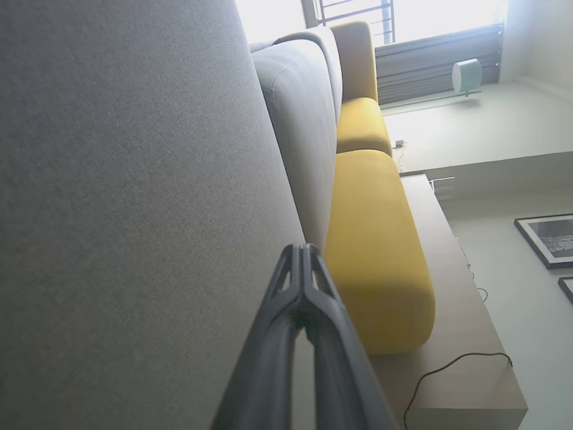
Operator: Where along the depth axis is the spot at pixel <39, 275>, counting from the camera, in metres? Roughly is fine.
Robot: 0.13 m
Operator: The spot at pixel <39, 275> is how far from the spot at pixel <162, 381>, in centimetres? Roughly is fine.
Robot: 10 cm
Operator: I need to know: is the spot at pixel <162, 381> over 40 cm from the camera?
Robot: no
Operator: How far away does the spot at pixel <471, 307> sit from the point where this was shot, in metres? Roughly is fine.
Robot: 1.02 m
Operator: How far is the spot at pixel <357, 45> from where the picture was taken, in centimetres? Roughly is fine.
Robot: 258 cm
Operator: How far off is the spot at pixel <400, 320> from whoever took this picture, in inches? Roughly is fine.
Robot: 34 in
